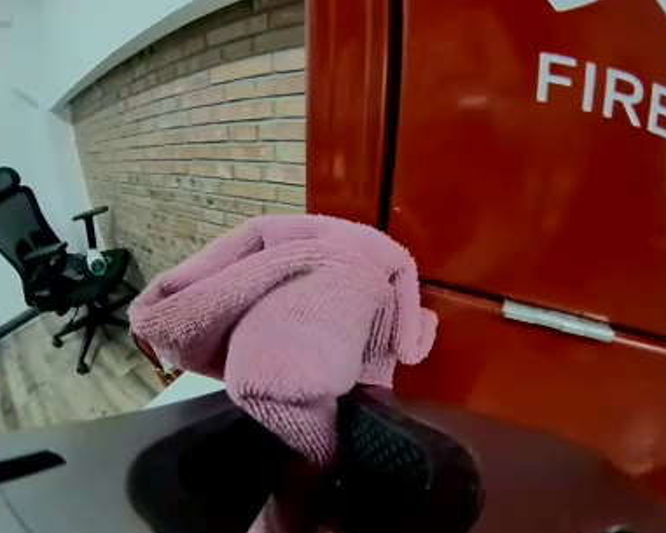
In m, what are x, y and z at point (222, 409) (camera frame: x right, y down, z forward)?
(-0.033, 0.044, 0.073)

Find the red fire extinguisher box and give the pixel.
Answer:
(598, 123)

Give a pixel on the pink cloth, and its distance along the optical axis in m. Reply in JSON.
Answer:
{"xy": [284, 315], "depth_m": 0.079}

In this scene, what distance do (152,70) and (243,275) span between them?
3.736 ft

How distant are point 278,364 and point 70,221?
7.489 feet

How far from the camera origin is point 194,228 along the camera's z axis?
977 mm

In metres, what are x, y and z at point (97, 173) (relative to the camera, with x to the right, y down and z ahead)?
(-1.469, -0.563, 1.240)

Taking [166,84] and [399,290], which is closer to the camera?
[399,290]

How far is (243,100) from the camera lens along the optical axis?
0.63 meters

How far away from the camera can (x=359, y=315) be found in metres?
0.08

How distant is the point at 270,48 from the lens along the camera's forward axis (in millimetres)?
526

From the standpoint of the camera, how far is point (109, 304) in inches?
52.59

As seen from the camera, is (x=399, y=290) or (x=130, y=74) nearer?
(x=399, y=290)

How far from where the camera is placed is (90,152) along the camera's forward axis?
1.19 metres

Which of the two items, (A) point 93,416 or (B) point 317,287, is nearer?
(B) point 317,287

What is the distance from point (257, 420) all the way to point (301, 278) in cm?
4.6

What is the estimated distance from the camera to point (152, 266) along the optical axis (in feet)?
4.36

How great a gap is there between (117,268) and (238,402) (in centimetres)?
163.6

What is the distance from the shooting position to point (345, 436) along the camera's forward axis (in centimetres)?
8.6
